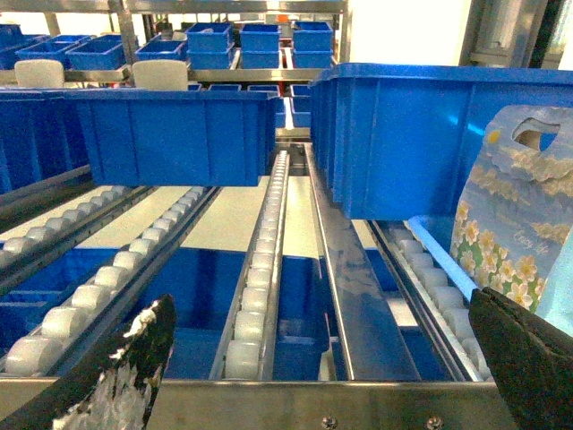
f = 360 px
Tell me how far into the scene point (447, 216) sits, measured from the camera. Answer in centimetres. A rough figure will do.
approximately 42 centimetres
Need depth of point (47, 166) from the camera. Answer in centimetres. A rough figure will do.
approximately 62 centimetres
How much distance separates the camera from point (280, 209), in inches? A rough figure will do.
approximately 23 inches
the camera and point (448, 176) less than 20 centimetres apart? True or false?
false
